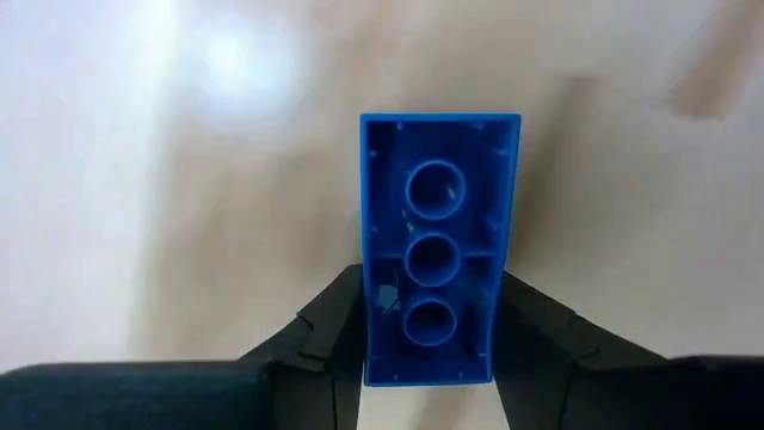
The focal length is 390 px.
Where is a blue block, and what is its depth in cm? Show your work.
Location: (438, 157)
Opposite edges: (363, 249), (506, 249)
Apparent span = 506 - 363 = 143 px
Actual span ~ 3.0 cm
Depth = focal length * actual span / apparent span = 390 * 3.0 / 143 = 8.2 cm
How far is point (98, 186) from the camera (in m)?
0.099
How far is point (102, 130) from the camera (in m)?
0.094
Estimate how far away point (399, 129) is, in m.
0.079
